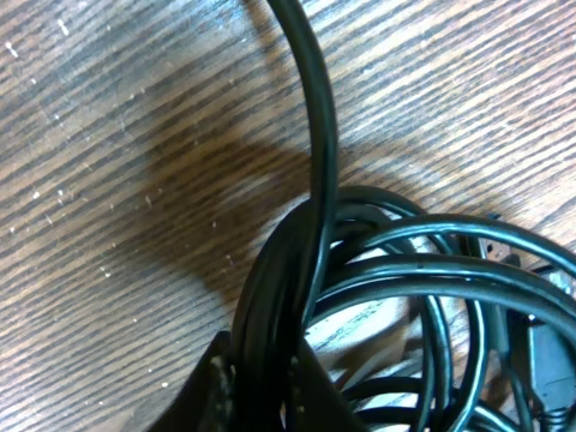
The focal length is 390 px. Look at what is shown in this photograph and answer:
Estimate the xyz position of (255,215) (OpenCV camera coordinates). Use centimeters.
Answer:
(-0.9, 0.0, 10.4)

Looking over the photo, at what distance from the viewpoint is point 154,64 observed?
89mm

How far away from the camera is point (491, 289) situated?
92 millimetres

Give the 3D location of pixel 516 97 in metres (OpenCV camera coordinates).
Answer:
(0.058, -0.030, 0.101)

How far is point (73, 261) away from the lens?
0.103 m

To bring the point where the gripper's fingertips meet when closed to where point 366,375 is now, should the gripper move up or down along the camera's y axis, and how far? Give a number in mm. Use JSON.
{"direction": "down", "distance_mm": 18}

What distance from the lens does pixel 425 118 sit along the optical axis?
101 millimetres

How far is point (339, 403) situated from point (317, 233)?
3.4cm

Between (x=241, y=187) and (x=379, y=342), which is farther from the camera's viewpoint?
(x=379, y=342)

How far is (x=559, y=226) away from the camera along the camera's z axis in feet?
0.382

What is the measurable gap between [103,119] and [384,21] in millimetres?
70

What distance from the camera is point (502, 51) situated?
0.318ft

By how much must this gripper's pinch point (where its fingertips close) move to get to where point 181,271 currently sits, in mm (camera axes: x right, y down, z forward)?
(-24, -18, 13)

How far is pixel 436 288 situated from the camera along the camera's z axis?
0.090 metres

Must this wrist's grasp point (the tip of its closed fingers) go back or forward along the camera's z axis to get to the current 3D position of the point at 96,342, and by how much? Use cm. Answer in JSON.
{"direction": "forward", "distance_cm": 1.8}

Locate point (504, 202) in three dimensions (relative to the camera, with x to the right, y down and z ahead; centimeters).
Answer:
(6.0, -0.4, 11.2)

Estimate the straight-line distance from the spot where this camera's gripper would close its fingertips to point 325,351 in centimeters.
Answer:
3.4

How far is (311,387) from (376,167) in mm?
59

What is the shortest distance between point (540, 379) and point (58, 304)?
14.0 centimetres

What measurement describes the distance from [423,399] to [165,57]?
0.386ft

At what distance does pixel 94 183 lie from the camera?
0.096m

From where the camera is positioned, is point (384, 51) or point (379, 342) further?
point (379, 342)

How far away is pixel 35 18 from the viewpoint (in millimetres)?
82

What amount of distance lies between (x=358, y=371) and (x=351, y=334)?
1.5 centimetres
